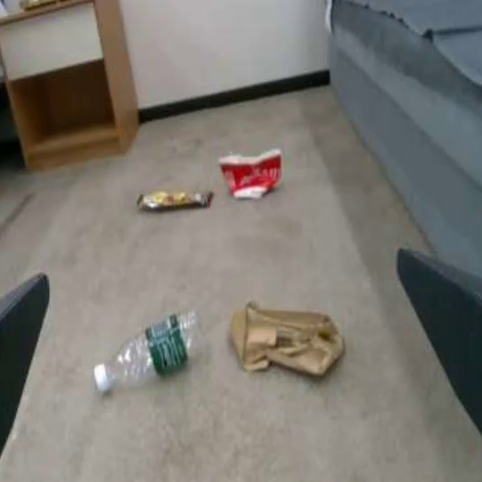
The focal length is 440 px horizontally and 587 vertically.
In reality, the green label at pixel column 167, row 348 is 5.1cm wide.
Relative to the camera, the green label at pixel column 167, row 348 sits at a depth of 67.8cm.
